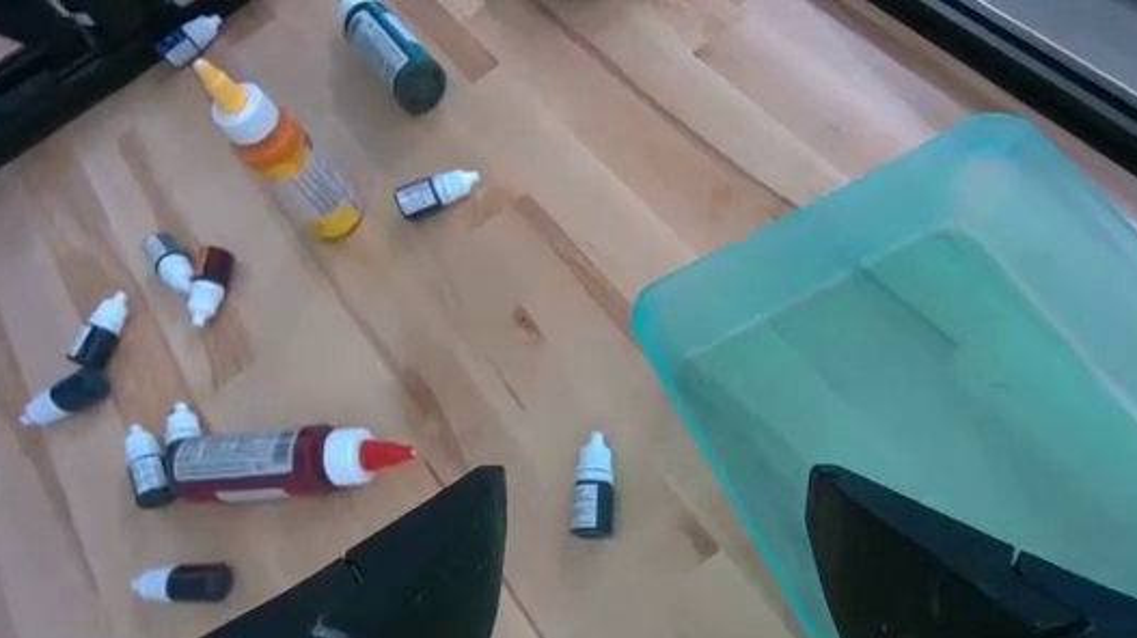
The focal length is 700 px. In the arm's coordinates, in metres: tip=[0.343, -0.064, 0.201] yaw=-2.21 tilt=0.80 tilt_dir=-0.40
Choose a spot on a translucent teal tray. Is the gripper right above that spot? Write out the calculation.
Translucent teal tray: at (946, 337)
Spot straight below the gripper: (750, 625)
Offset right in the picture ~ 0.100 m
Offset up in the picture ~ 0.128 m
Picture right, in the arm's axes = (cos(yaw), sin(yaw)) = (cos(-2.21), sin(-2.21)) = (-0.597, -0.803)
Picture up, in the arm's axes = (-sin(yaw), cos(yaw)) = (0.803, -0.597)
Move = offset right * picture right + offset up * picture up = 0.100 * (-0.597, -0.803) + 0.128 * (0.803, -0.597) = (0.043, -0.157) m
New position = tip + move = (0.343, -0.064) + (0.043, -0.157) = (0.386, -0.221) m
Length of the move = sqrt(0.043**2 + (-0.157)**2) = 0.163 m
Lined up (within 0.02 m)? 0.163 >= 0.02, so no
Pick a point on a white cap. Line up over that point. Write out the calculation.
White cap: at (596, 455)
Spot straight below the gripper: (750, 625)
Offset right in the picture ~ -0.064 m
Offset up in the picture ~ 0.074 m
Picture right, in the arm's axes = (cos(yaw), sin(yaw)) = (cos(-2.21), sin(-2.21)) = (-0.597, -0.803)
Picture up, in the arm's axes = (-sin(yaw), cos(yaw)) = (0.803, -0.597)
Move = offset right * picture right + offset up * picture up = -0.064 * (-0.597, -0.803) + 0.074 * (0.803, -0.597) = (0.098, 0.007) m
New position = tip + move = (0.343, -0.064) + (0.098, 0.007) = (0.441, -0.057) m
Length of the move = sqrt(0.098**2 + 0.007**2) = 0.098 m
Lined up before moving (within 0.02 m)? 0.098 >= 0.02, so no
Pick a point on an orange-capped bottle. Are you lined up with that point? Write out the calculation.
Orange-capped bottle: at (259, 128)
Spot straight below the gripper: (750, 625)
Offset right in the picture ~ -0.213 m
Offset up in the picture ~ 0.226 m
Picture right, in the arm's axes = (cos(yaw), sin(yaw)) = (cos(-2.21), sin(-2.21)) = (-0.597, -0.803)
Picture up, in the arm's axes = (-sin(yaw), cos(yaw)) = (0.803, -0.597)
Move = offset right * picture right + offset up * picture up = -0.213 * (-0.597, -0.803) + 0.226 * (0.803, -0.597) = (0.309, 0.036) m
New position = tip + move = (0.343, -0.064) + (0.309, 0.036) = (0.652, -0.028) m
Length of the move = sqrt(0.309**2 + 0.036**2) = 0.311 m
Lined up (within 0.02 m)? 0.311 >= 0.02, so no
